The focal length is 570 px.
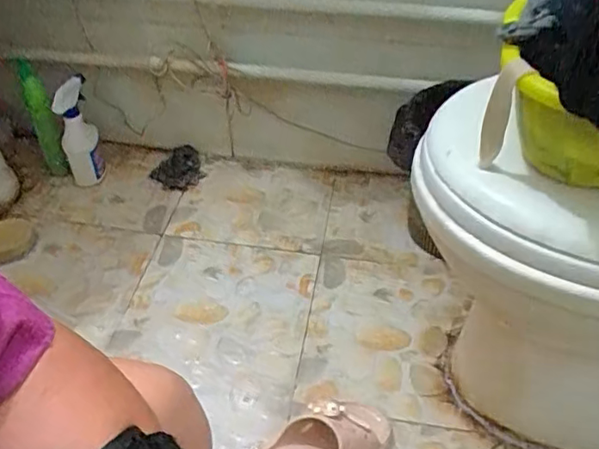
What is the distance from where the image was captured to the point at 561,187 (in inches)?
20.44

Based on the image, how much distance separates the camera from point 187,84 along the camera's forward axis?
1107 mm

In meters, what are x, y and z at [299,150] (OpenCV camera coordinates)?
(-0.001, -0.166, 1.282)

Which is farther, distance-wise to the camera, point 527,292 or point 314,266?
point 314,266

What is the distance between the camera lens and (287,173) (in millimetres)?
1204

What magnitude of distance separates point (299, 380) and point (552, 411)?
360 millimetres

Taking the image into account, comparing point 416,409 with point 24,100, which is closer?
point 416,409

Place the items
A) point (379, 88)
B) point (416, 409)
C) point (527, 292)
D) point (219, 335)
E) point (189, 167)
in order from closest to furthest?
point (527, 292)
point (416, 409)
point (219, 335)
point (379, 88)
point (189, 167)

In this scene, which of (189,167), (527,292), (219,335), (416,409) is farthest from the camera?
(189,167)

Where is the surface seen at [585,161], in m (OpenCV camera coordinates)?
(0.237, -0.052, 0.469)

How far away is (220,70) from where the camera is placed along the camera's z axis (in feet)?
3.411

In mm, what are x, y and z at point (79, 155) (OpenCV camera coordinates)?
(-432, -136, 1113)

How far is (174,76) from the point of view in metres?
1.108

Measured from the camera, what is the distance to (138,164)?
1.176m

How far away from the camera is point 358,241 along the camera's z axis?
3.580ft

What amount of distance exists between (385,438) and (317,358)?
182 millimetres

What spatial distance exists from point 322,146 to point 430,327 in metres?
0.478

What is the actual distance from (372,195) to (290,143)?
22.6 cm

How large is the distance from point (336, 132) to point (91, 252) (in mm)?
535

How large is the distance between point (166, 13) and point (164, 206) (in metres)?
0.361

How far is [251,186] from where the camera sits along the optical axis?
47.81 inches

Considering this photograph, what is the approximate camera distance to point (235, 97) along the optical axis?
1068 millimetres
